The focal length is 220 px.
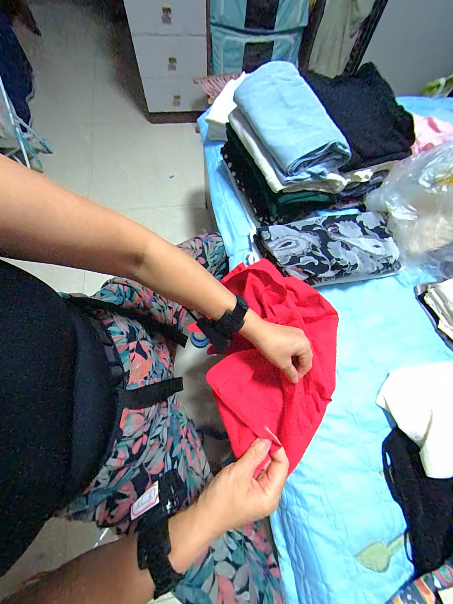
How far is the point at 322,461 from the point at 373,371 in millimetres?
210

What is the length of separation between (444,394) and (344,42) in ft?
7.036

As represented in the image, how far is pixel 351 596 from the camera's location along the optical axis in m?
0.329

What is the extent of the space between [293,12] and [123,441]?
7.070 ft

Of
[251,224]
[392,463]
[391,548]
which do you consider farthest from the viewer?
[251,224]

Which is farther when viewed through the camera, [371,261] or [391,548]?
[371,261]

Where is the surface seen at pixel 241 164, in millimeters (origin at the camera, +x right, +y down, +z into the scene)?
(40, -361, 573)

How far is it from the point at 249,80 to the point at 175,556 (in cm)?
83.4

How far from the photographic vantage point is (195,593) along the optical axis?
0.316 m

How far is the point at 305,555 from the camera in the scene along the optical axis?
36.5cm

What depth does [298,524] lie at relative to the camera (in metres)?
0.378

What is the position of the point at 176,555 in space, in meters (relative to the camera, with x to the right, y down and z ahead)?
(-0.054, 0.272, 0.235)

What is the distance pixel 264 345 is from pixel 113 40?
1.993m

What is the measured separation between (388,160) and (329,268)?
35.9 centimetres

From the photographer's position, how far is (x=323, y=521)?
36.5 cm

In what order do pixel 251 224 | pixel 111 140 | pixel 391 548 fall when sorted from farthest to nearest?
pixel 111 140 → pixel 251 224 → pixel 391 548

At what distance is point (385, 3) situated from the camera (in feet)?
4.014

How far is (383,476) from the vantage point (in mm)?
394

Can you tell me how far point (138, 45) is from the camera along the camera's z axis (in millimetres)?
1293

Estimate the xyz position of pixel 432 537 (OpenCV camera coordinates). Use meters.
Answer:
(0.334, 0.382, 0.355)

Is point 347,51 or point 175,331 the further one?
point 347,51

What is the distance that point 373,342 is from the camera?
0.499 meters
